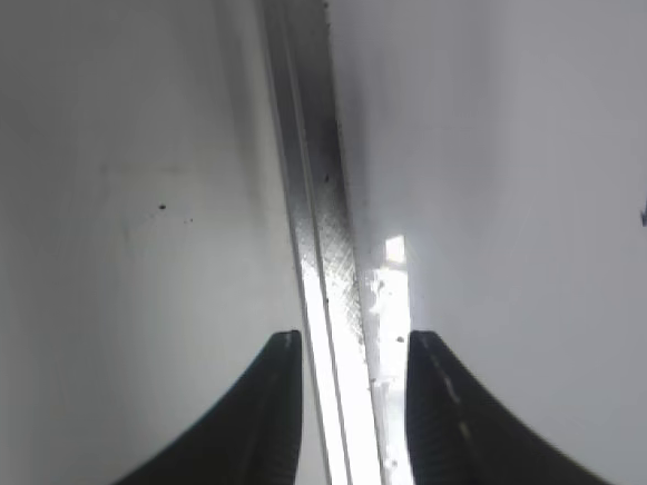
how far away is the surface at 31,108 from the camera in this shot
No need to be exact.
6 inches
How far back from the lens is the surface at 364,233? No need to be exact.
6 inches
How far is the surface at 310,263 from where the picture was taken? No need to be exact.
6 inches
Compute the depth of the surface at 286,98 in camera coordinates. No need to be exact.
6 inches
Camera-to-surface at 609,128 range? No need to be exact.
6 inches
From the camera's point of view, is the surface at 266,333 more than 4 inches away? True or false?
true
